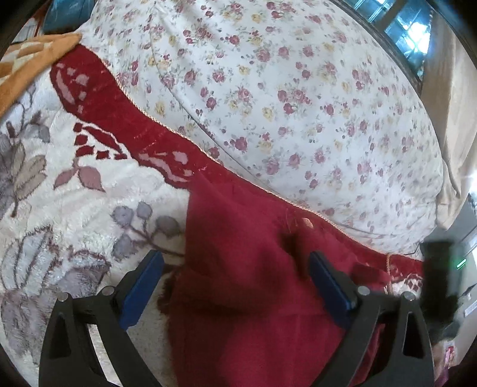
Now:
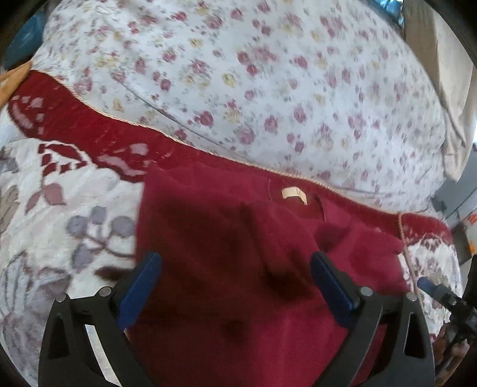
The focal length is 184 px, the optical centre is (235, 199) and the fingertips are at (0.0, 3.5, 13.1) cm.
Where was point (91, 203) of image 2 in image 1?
[137, 198]
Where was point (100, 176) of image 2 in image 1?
[146, 174]
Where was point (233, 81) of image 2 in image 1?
[270, 115]
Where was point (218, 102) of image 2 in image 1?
[254, 132]
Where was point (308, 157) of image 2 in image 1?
[319, 194]
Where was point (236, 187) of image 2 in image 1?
[263, 210]
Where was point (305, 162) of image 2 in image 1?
[315, 198]
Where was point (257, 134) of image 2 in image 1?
[281, 167]
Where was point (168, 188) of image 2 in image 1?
[219, 202]
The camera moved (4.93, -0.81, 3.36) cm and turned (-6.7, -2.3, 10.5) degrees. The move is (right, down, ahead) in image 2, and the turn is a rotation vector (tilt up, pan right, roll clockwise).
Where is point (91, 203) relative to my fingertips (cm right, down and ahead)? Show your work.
In image 1: (137, 198)
Lens distortion: too large to triangulate
Estimated depth ≈ 14.1 cm
Right of the camera ≈ -14.4 cm
Down from the camera ≈ 0.4 cm
From the fingertips = (right, down, depth) − fingertips = (-14.4, 0.4, 14.1) − (0.0, 3.5, 13.1) = (-14.4, -3.1, 1.0) cm
Between the fingers? no
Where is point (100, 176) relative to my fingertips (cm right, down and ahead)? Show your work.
In image 1: (146, 174)
Lens distortion: too large to triangulate
Estimated depth ≈ 16.3 cm
Right of the camera ≈ -15.1 cm
Down from the camera ≈ -2.5 cm
From the fingertips = (right, down, depth) − fingertips = (-15.1, -2.5, 16.3) − (0.0, 3.5, 13.1) = (-15.1, -6.0, 3.2) cm
Between the fingers? no
